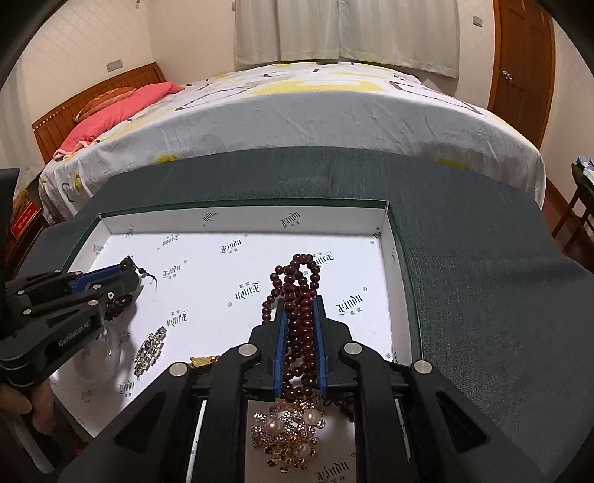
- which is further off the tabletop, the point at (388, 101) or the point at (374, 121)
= point at (388, 101)
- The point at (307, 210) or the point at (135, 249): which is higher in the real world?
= point at (307, 210)
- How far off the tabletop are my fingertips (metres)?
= 0.016
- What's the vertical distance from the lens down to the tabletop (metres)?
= 0.138
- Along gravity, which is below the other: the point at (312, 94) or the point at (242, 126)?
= point at (242, 126)
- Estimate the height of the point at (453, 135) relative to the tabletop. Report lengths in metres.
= 0.026
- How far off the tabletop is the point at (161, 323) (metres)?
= 0.000
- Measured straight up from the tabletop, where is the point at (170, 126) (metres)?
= 0.041
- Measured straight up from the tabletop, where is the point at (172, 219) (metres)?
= 0.017
